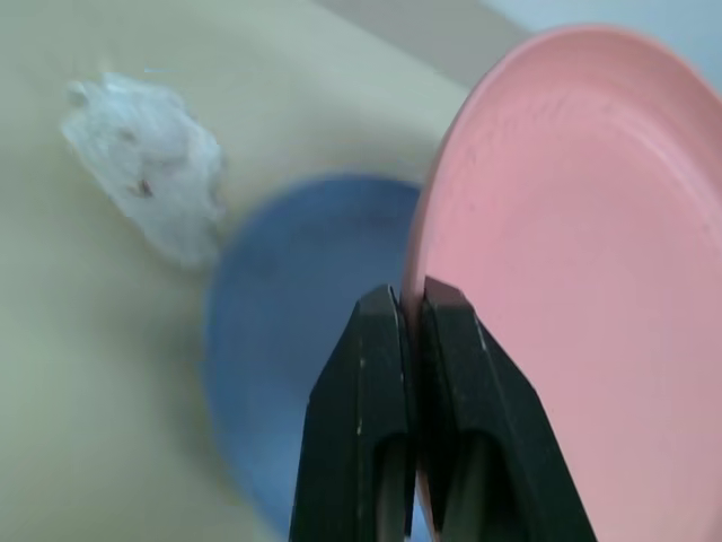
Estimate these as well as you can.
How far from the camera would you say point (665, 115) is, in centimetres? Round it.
18 centimetres.

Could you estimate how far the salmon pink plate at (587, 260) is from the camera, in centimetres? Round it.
15 centimetres.

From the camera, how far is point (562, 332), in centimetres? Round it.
14 centimetres.

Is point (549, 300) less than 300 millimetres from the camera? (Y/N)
Y.

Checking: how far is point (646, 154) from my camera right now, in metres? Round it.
0.18 metres.

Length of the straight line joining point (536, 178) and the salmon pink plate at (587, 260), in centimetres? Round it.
3 centimetres.

